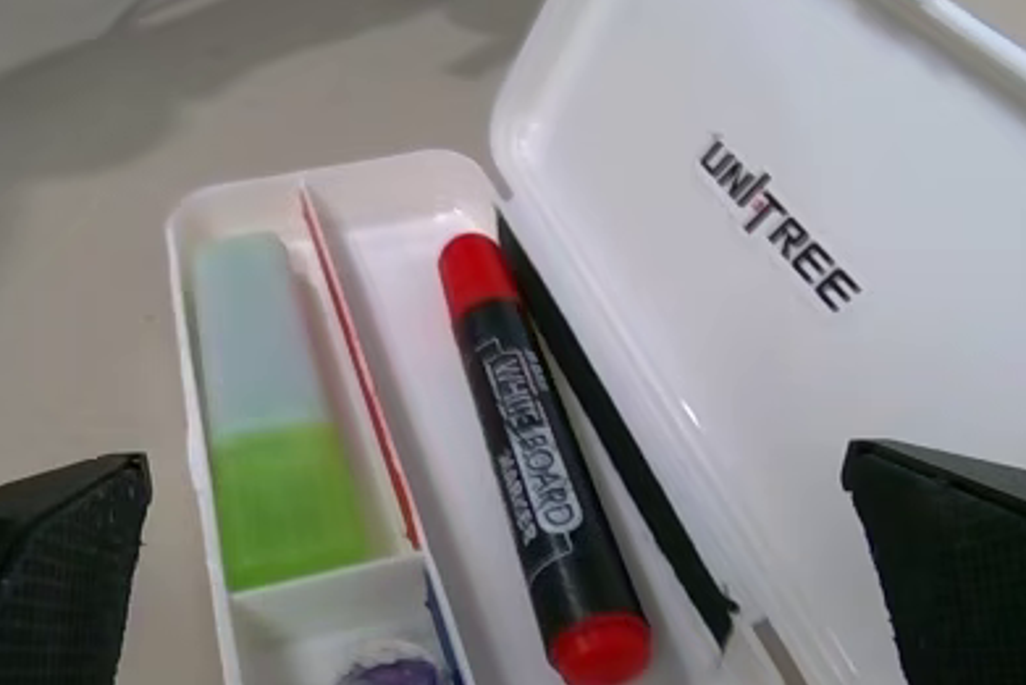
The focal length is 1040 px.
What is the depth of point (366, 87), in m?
0.335
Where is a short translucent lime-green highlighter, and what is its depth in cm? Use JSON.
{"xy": [284, 489], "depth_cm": 18.0}
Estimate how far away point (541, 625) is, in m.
0.160
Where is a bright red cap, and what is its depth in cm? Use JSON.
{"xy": [599, 652], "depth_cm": 15.2}
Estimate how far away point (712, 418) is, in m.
0.172
